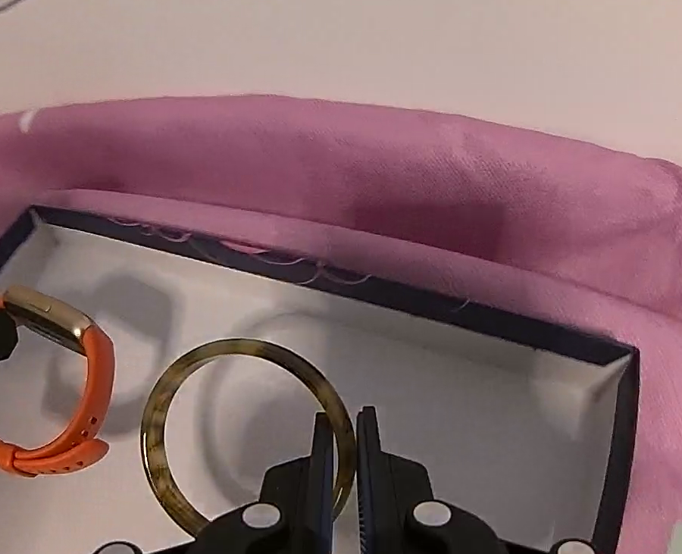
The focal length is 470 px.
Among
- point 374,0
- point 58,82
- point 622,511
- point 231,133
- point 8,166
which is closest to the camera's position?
point 622,511

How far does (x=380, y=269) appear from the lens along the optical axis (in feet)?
0.515

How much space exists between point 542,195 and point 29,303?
20.0cm

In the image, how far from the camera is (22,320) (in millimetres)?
139

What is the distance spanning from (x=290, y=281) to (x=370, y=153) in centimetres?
7.3

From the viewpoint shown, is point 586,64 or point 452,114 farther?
point 452,114

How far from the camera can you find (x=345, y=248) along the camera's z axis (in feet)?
0.563

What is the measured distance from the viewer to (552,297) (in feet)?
0.487

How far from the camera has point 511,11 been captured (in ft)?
0.490

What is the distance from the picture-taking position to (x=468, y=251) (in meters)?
0.209

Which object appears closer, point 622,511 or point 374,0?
point 622,511

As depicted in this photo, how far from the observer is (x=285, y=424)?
15.3 centimetres

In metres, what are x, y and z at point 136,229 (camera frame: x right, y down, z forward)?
(-0.091, -0.022, 0.193)

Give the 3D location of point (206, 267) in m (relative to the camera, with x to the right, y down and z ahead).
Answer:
(-0.055, -0.004, 0.186)

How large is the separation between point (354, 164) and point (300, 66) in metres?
0.056

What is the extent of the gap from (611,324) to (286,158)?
16.3 cm

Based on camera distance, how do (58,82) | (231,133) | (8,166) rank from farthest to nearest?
(8,166)
(58,82)
(231,133)

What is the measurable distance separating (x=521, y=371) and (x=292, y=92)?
0.550 feet

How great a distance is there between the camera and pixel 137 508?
0.139 meters

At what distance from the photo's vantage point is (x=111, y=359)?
0.448ft

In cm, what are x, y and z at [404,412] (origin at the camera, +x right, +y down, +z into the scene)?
(2.1, 4.5, 15.0)

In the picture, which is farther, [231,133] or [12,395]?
[231,133]

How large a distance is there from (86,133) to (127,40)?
0.077 meters
